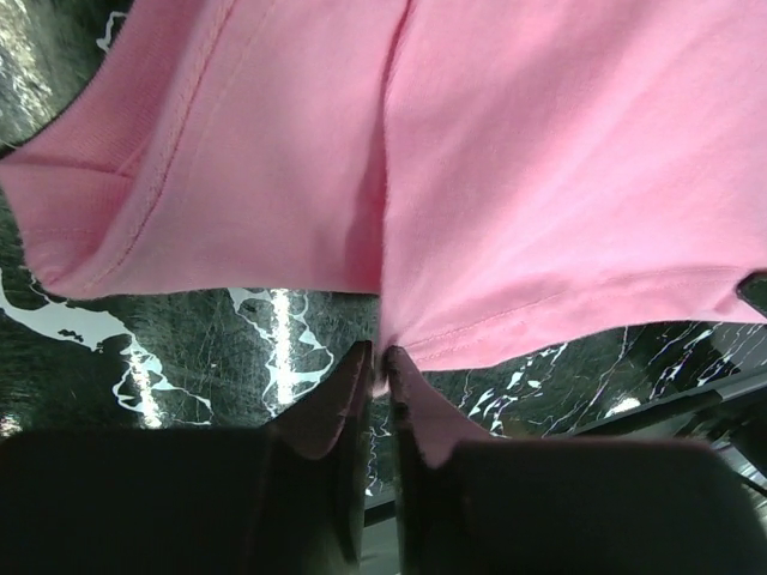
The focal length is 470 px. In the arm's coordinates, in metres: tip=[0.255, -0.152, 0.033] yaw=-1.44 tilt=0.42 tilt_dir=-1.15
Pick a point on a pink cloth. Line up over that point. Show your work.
Pink cloth: at (536, 173)
Spot straight below the gripper: (379, 352)
Offset right in the image ≈ 0.051 m
Offset up in the image ≈ 0.051 m
Image right, in the arm's axes = (cos(yaw), sin(yaw)) = (cos(-1.44), sin(-1.44)) = (0.130, -0.991)
Image up, in the arm's axes = (-sin(yaw), cos(yaw)) = (0.991, 0.130)
Move = offset right × image right + offset up × image up = 0.051 × (0.130, -0.991) + 0.051 × (0.991, 0.130) = (0.057, -0.044) m
New position = tip + move = (0.255, -0.152) + (0.057, -0.044) = (0.312, -0.196) m
Length of the move = √(0.057² + (-0.044)²) = 0.072 m
Lined up before moving (within 0.02 m)? 0.072 ≥ 0.02, so no
